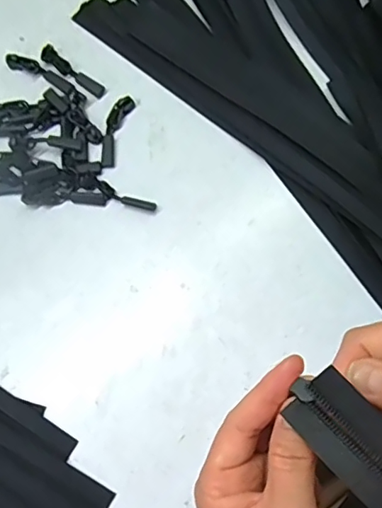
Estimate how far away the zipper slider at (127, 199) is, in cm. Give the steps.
Edge pixels: (98, 186), (156, 212)
Real size ≈ 4.6 cm
Size in pixels = √((156 − 98)² + (212 − 186)²) = 64 px
Focal length ≈ 530 px
Depth = focal length × real size ÷ size in pixels = 530 × 4.6 ÷ 64 = 38.1 cm
